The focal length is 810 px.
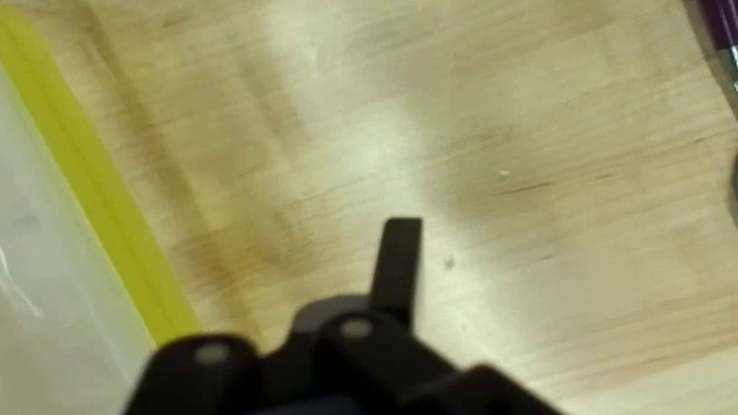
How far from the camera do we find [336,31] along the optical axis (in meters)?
0.292

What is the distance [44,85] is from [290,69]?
77mm

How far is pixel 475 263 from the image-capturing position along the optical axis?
30.3cm

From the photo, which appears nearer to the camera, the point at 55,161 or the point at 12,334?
the point at 55,161

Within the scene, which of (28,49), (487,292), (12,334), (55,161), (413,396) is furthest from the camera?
(12,334)

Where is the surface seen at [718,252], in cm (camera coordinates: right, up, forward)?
(13.1, -1.7, 28.9)

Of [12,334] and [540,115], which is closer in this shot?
[540,115]

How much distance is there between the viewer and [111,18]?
0.992ft

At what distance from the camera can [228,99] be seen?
30.3 cm

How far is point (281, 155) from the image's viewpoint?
304 mm

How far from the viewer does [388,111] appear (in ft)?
0.969

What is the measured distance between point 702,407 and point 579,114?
0.412 ft

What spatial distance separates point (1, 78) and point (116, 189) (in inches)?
2.17

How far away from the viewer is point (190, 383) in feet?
0.349

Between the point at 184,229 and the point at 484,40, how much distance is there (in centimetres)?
13.1

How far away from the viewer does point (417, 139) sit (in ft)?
0.972

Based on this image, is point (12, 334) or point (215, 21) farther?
point (12, 334)

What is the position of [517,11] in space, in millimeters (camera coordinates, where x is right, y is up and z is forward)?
(52, 70, 281)

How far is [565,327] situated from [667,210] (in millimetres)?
59

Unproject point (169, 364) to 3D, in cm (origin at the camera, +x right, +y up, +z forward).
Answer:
(-2.5, -2.0, 11.0)

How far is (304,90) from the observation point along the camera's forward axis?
11.74 inches

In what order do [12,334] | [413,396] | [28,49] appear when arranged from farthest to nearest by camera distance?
[12,334] → [28,49] → [413,396]
